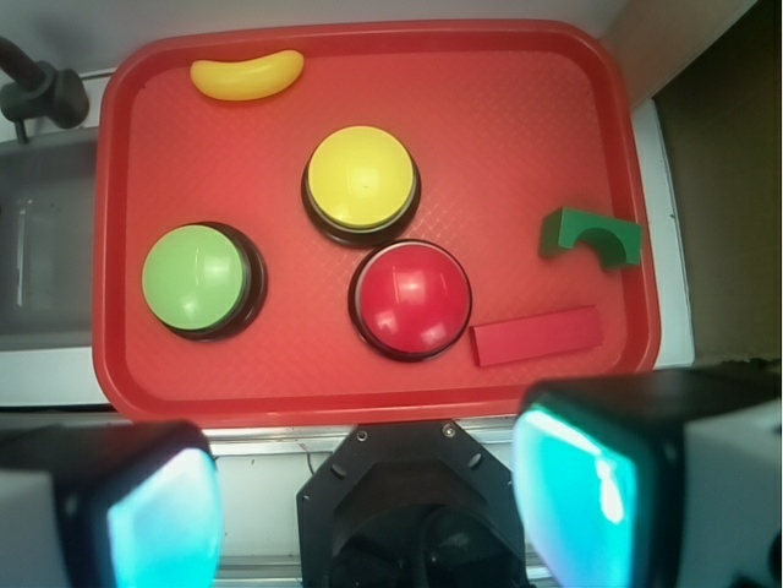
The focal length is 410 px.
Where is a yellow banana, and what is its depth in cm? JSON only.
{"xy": [247, 72], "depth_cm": 29.1}
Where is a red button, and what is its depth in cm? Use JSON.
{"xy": [410, 297], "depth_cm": 26.7}
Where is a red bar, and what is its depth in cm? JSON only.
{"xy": [540, 335], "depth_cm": 28.6}
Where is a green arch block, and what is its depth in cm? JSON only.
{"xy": [591, 235], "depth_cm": 29.0}
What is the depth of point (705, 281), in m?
0.291
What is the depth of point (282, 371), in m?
0.290
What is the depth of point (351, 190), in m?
0.262
